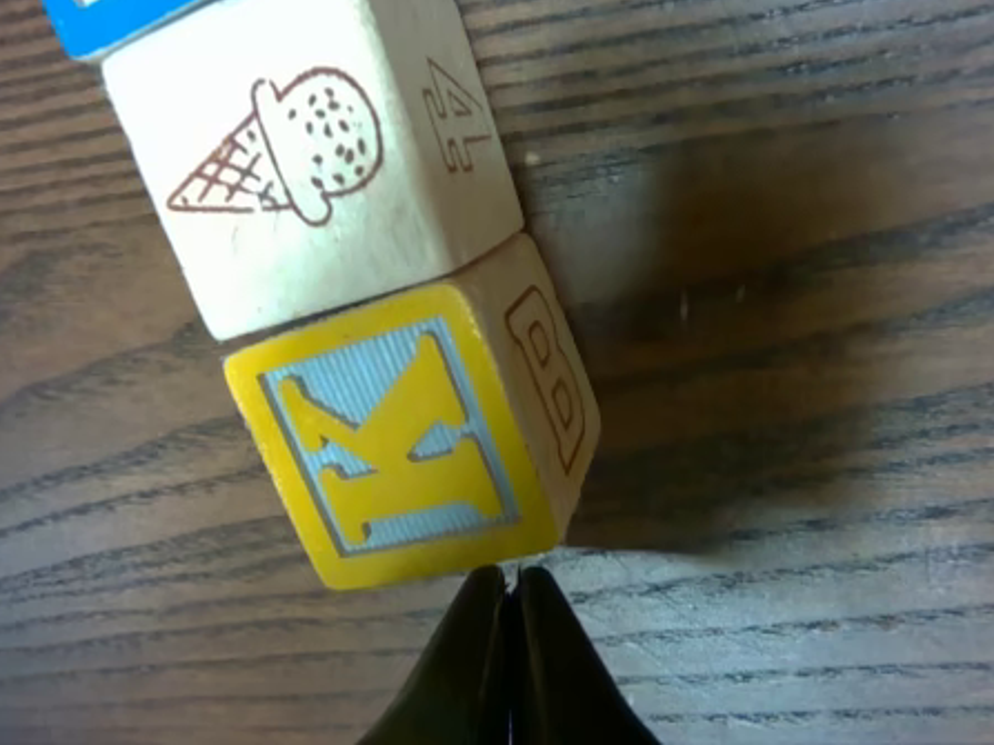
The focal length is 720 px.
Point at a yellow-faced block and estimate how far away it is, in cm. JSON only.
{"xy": [416, 403], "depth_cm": 7.6}
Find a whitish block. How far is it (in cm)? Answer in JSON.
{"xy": [303, 103], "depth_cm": 6.9}
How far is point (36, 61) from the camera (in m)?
0.108
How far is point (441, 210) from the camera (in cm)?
7.1
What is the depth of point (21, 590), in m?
0.144
